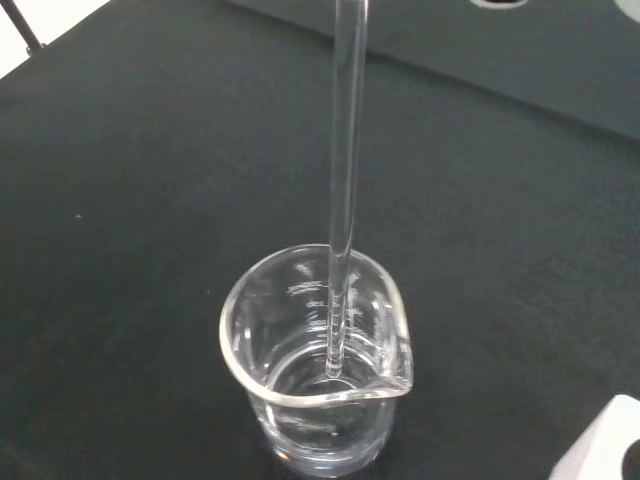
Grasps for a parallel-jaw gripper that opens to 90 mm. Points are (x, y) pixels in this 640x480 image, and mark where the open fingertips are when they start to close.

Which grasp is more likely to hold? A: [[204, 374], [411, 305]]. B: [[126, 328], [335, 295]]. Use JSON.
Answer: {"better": "A", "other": "finger_hits_object"}

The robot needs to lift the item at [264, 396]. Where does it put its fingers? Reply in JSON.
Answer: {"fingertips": [[206, 365], [426, 334]]}

